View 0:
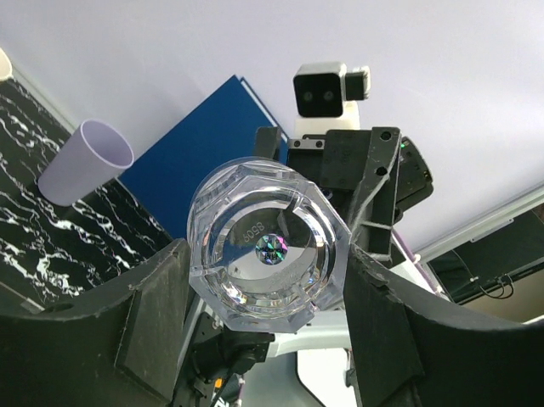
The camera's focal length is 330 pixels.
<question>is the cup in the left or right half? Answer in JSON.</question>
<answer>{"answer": "left"}</answer>
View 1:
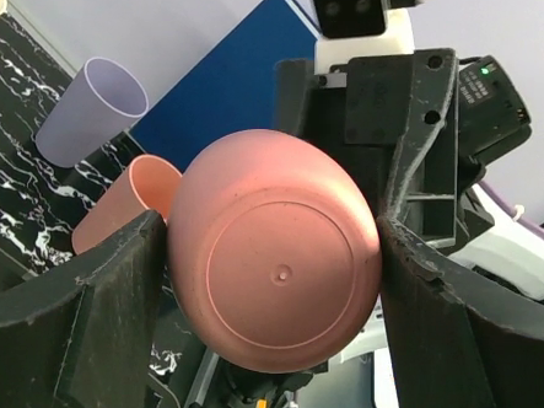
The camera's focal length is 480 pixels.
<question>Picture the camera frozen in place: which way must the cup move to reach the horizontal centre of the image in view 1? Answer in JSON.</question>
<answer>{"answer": "right"}</answer>
